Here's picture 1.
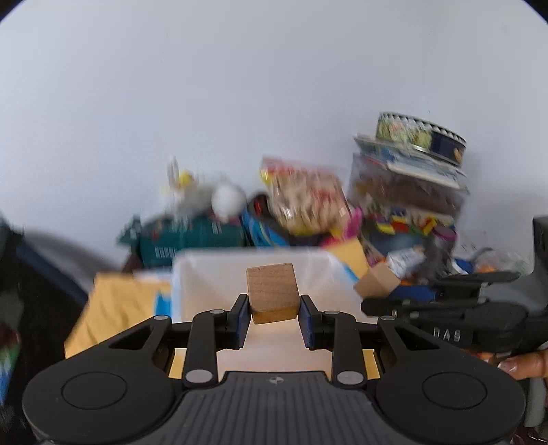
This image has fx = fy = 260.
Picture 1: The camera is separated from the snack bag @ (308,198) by 65.0cm.
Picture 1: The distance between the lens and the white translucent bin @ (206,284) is 41.1cm.
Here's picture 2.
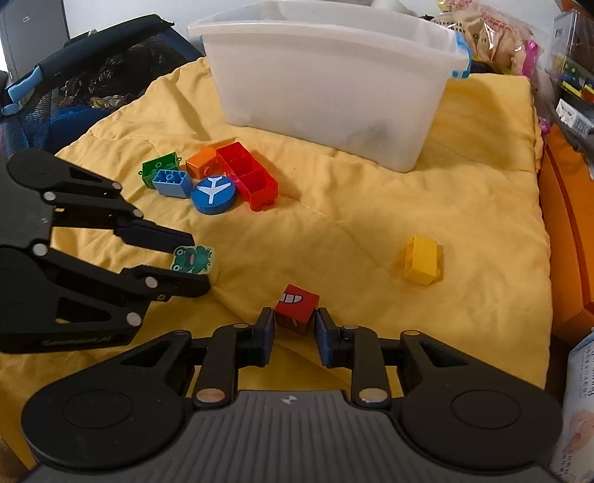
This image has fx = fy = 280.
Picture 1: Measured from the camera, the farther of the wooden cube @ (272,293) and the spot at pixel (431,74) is the spot at pixel (431,74).
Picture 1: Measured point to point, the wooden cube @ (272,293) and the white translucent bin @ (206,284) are 29.3cm apart.
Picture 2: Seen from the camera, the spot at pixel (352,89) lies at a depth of 21.4cm.
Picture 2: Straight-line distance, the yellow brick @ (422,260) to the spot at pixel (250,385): 13.9cm.
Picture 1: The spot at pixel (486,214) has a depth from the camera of 55.7cm.
